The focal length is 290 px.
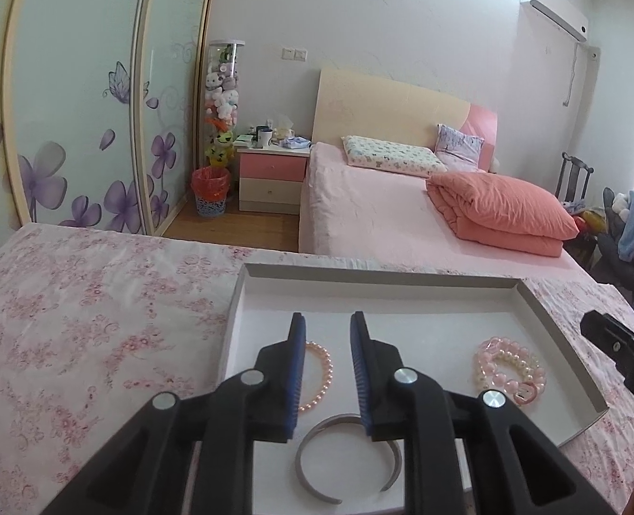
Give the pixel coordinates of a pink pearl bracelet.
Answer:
[325, 380]

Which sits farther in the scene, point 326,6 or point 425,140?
point 425,140

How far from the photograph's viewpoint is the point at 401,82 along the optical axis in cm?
177.5

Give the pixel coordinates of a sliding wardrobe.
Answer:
(68, 107)

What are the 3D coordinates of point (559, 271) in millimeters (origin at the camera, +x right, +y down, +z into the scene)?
(1131, 72, 1014)

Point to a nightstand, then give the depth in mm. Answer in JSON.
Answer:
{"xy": [272, 174], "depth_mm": 1837}

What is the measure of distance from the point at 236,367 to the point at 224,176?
1.750m

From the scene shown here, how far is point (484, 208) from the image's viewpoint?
1.011m

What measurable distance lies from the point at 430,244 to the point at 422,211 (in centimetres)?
29.8

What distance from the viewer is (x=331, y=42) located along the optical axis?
1.649 meters

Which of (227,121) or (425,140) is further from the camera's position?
(425,140)

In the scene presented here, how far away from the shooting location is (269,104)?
6.221 feet

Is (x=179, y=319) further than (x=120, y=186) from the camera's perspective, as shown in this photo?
No

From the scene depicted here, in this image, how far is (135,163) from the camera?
121.7cm

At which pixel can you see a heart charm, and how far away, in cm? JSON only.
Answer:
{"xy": [532, 387], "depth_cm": 18.9}

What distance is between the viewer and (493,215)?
1.010 metres

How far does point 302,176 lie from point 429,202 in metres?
0.846

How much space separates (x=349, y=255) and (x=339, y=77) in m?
1.500

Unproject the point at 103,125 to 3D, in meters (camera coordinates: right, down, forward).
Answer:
(-0.900, -0.540, 0.884)

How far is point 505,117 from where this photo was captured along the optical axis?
6.301ft

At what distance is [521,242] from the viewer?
1.068m

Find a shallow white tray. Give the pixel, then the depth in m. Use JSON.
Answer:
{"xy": [377, 283], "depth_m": 0.284}

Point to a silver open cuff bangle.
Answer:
(315, 487)
